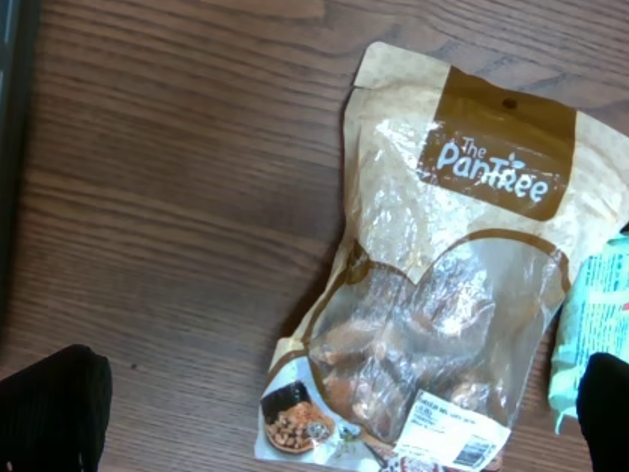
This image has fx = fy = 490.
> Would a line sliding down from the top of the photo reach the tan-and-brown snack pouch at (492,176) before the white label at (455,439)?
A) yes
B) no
A) yes
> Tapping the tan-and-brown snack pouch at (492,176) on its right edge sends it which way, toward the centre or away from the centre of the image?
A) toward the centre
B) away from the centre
A) toward the centre
